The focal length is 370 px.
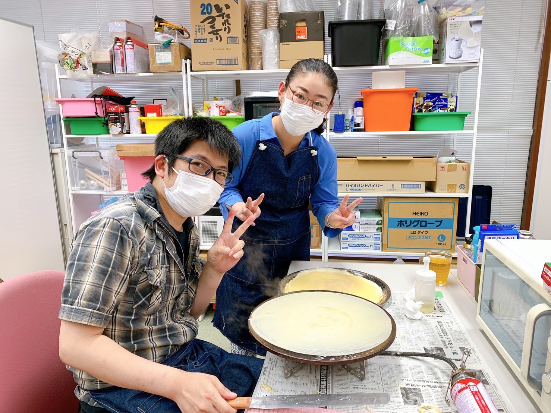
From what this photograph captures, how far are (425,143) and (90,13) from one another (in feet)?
10.6

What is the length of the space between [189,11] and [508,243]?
323 cm

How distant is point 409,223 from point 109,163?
2.43m

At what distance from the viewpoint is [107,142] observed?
359cm

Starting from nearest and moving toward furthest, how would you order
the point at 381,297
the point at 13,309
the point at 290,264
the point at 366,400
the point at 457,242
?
1. the point at 366,400
2. the point at 13,309
3. the point at 381,297
4. the point at 290,264
5. the point at 457,242

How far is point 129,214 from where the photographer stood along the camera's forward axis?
3.36 ft

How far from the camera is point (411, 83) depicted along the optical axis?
10.2ft

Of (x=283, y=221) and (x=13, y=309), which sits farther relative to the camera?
(x=283, y=221)

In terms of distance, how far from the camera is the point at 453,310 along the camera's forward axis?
4.11ft

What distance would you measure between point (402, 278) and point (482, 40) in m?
2.52

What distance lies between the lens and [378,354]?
930 mm

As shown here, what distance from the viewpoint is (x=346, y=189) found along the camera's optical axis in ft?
9.10

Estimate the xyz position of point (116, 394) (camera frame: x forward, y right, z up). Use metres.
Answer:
(0.99, -0.42, -0.50)

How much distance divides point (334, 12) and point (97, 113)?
2105 millimetres

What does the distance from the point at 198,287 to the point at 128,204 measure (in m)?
0.43

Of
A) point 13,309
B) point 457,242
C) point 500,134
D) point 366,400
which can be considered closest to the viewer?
point 366,400

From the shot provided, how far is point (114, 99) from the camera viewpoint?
2924 millimetres

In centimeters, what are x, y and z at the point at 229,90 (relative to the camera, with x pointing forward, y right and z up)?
(333, -42, 105)

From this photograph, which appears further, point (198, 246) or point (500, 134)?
point (500, 134)

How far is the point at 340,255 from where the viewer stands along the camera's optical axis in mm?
3090

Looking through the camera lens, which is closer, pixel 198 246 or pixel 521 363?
pixel 521 363

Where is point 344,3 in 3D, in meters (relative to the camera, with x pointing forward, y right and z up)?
(2.63, 0.49, 1.44)

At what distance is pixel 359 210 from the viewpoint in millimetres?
3027
